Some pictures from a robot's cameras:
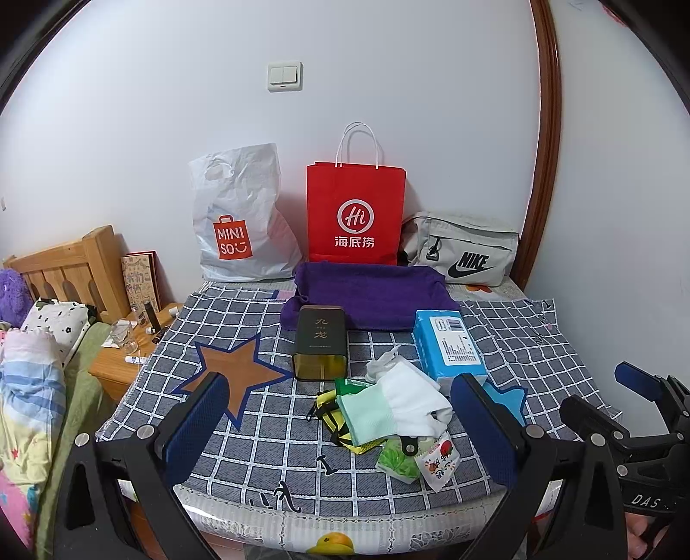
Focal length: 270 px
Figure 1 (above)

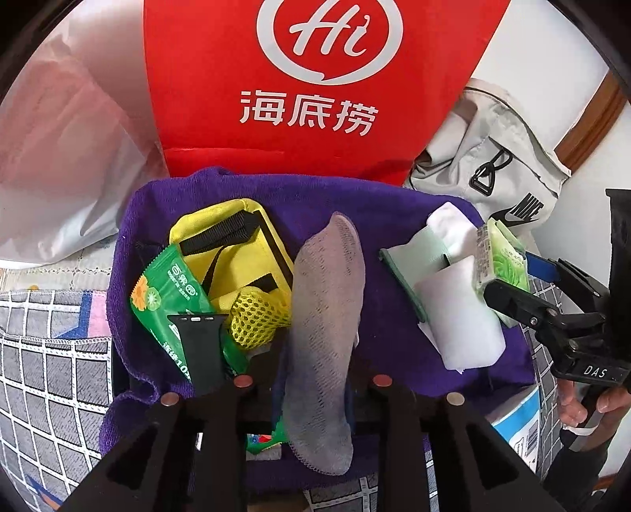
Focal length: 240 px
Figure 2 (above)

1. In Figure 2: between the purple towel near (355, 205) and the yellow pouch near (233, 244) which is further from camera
the purple towel
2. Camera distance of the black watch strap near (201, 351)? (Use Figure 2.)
around 105 mm
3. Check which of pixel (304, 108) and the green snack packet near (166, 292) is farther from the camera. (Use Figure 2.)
pixel (304, 108)
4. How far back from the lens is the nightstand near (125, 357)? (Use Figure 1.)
around 573 mm
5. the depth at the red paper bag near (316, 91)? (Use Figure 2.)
around 124 mm
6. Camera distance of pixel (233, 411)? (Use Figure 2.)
around 64 mm
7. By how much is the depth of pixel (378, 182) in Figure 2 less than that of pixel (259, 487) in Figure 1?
43 mm
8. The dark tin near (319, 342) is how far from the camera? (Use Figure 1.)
around 385 mm
